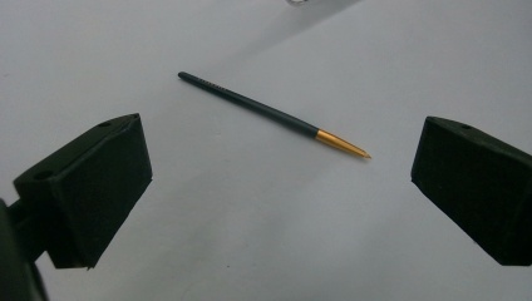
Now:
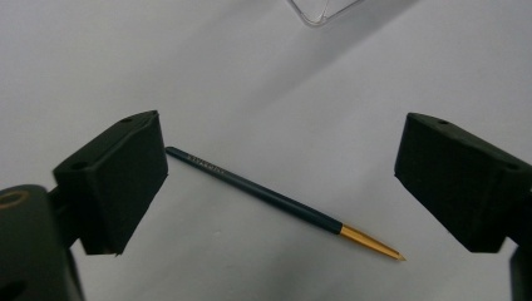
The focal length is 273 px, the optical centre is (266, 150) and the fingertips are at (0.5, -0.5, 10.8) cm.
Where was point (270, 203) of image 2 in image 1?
[262, 114]
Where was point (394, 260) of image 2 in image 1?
[361, 157]
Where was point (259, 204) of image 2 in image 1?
[253, 116]
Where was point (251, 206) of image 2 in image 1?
[246, 117]
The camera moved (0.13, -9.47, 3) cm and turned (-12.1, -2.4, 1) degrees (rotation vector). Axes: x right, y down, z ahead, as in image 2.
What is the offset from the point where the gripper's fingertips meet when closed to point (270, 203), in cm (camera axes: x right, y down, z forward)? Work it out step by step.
In image 1: (262, 114)
Lens distortion: small
With the camera's turn undone = (262, 114) rotated by (12.1, 2.4, -1) degrees = (272, 53)
Shift in y = 53 − 203 = -150 px
Pixels from centre = 53 − 150 = -97 px
Depth = (focal length × move down − pixels from centre × move ahead) ÷ shift = (273 × (-9.47) − (-97) × 3) ÷ (-150) = (-2585.31 − (-291)) ÷ (-150) = -2294.31 ÷ (-150) = 15.3 cm
Right of the camera = (x − centre x) × depth ÷ focal length = (270 − 266) × 15.3 ÷ 273 = 0.2 cm
Down from the camera = (y − centre y) × depth ÷ focal length = (203 − 150) × 15.3 ÷ 273 = 3.0 cm
From the fingertips = (right, down, depth) − fingertips = (0.2, 3.0, 15.3) − (0.5, -0.5, 10.8) = (-0.3, 3.5, 4.5) cm
Between the fingers? no
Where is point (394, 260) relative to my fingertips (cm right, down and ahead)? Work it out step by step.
In image 1: (361, 157)
Lens distortion: small
With the camera's turn undone = (361, 157) rotated by (12.1, 2.4, -1) degrees = (375, 97)
Shift in y = 97 − 260 = -163 px
Pixels from centre = 97 − 150 = -53 px
Depth = (focal length × move down − pixels from centre × move ahead) ÷ shift = (273 × (-9.47) − (-53) × 3) ÷ (-163) = (-2585.31 − (-159)) ÷ (-163) = -2426.31 ÷ (-163) = 14.9 cm
Right of the camera = (x − centre x) × depth ÷ focal length = (394 − 266) × 14.9 ÷ 273 = 7.0 cm
Down from the camera = (y − centre y) × depth ÷ focal length = (260 − 150) × 14.9 ÷ 273 = 6.0 cm
From the fingertips = (right, down, depth) − fingertips = (7.0, 6.0, 14.9) − (0.5, -0.5, 10.8) = (6.5, 6.5, 4.1) cm
Between the fingers? no
